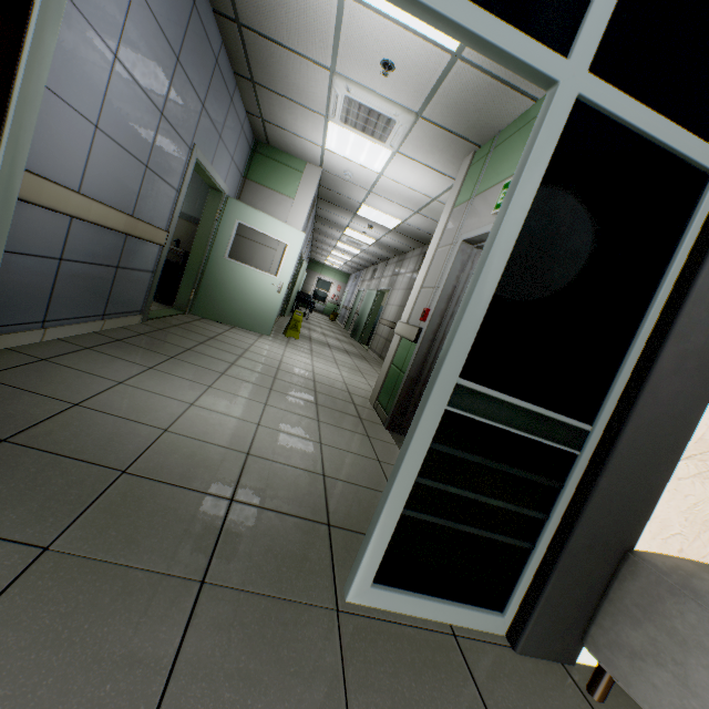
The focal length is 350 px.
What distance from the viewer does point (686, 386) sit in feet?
4.36

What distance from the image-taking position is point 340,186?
7176 millimetres

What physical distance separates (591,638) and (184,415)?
7.87ft

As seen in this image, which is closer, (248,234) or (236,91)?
(236,91)

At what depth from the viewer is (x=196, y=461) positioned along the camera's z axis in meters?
1.92

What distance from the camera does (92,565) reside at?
1.14m

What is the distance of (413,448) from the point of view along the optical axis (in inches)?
51.4

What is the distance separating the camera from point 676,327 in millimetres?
1281

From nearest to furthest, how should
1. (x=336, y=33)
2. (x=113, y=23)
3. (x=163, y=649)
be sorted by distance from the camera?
(x=163, y=649)
(x=113, y=23)
(x=336, y=33)

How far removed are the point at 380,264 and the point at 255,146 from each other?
8825 mm

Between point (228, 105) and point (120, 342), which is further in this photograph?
point (228, 105)

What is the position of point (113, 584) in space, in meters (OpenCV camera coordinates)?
(-0.75, 0.72, 1.11)

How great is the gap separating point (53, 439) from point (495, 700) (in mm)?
2097

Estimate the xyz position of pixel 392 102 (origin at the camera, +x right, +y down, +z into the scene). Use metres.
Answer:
(0.41, -2.72, 3.82)

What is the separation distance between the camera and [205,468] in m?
1.89

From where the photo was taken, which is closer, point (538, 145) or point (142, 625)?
point (142, 625)

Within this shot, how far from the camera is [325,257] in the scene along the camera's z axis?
20.3m

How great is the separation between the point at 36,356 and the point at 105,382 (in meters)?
0.51

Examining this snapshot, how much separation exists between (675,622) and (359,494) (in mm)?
1471

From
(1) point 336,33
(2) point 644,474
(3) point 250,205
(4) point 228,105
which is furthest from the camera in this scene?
(3) point 250,205

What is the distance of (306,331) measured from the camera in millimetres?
10266

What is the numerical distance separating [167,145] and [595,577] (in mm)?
4619

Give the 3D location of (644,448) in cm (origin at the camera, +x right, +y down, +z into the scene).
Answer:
(110, 36, 135)
